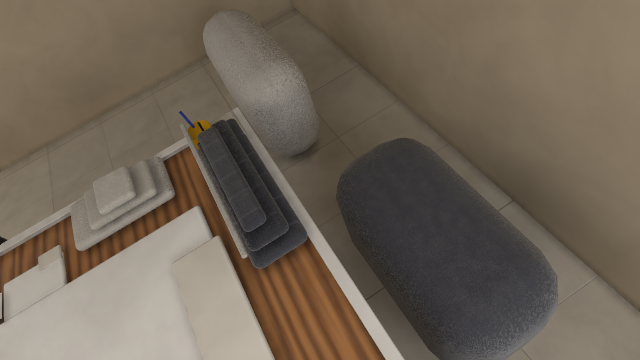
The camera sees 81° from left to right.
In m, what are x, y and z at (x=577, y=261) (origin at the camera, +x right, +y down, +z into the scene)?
(1.210, 0.383, 1.772)

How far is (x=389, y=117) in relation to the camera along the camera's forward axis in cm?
251.7

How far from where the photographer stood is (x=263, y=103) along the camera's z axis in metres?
2.012

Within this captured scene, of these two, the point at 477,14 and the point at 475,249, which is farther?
the point at 477,14

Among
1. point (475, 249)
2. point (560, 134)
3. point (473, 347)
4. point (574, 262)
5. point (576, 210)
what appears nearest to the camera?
point (473, 347)

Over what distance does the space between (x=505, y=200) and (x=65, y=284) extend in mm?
2080

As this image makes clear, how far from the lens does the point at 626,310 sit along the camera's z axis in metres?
1.622

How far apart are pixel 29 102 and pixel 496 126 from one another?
130.81 inches

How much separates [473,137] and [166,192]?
1.549 m

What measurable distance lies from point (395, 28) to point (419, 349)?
1.665 metres

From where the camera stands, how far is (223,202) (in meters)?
1.471

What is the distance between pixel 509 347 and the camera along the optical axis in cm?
120.4

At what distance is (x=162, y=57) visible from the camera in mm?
3210

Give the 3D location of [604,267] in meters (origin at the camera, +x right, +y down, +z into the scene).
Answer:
(1.246, 0.383, 1.651)

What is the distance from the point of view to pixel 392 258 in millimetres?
1386

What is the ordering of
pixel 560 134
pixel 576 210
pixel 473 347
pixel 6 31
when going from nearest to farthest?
pixel 473 347 < pixel 560 134 < pixel 576 210 < pixel 6 31

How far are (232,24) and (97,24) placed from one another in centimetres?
126.3

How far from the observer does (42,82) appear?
2.887 metres

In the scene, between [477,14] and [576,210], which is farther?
[576,210]

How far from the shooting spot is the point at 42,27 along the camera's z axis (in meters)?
2.656

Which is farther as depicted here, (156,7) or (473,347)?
(156,7)

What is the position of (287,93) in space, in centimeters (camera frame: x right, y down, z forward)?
(-17.4, -46.4, 202.2)

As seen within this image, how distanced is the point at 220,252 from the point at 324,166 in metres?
1.192
